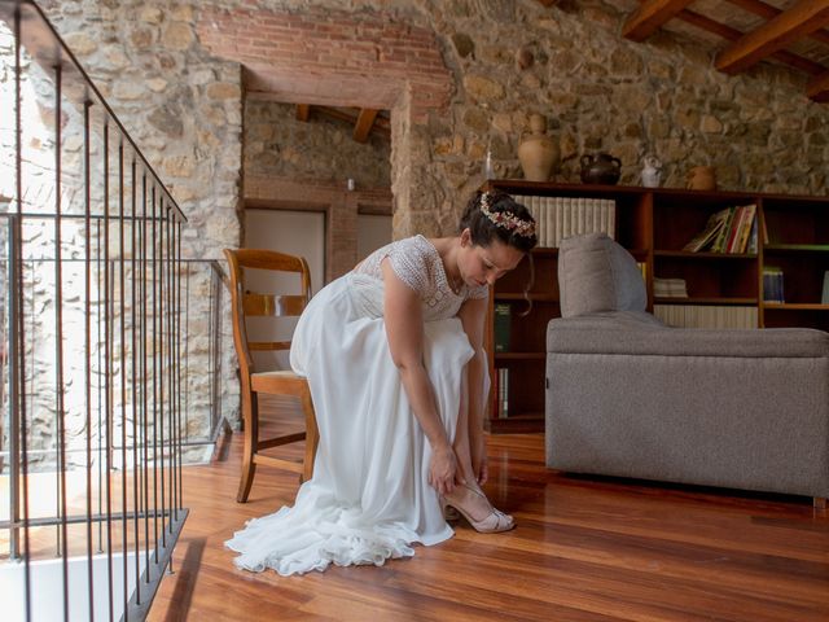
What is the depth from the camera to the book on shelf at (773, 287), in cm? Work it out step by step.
Edge pixels: (773, 267), (774, 302)
Physical size across the line of sight ≈ 23.2 cm
Apparent size = sqrt((774 - 773)^2 + (302 - 267)^2) = 35 px
Focal length ≈ 640 px
Depth = focal length * physical size / apparent size = 640 * 23.2 / 35 = 424.2 cm
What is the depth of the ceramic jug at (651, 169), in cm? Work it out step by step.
Edge pixels: (651, 155), (651, 188)
Physical size across the line of sight ≈ 21.5 cm
Apparent size = 188 - 155 = 33 px
Depth = focal length * physical size / apparent size = 640 * 21.5 / 33 = 417.0 cm
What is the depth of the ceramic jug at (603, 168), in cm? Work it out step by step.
Edge pixels: (580, 168), (621, 168)
Physical size across the line of sight ≈ 25.8 cm
Apparent size = 621 - 580 = 41 px
Depth = focal length * physical size / apparent size = 640 * 25.8 / 41 = 402.7 cm
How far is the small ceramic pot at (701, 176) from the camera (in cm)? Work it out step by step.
Edge pixels: (687, 180), (716, 180)
Physical size across the line of sight ≈ 19.3 cm
Apparent size = 716 - 687 = 29 px
Depth = focal length * physical size / apparent size = 640 * 19.3 / 29 = 425.9 cm
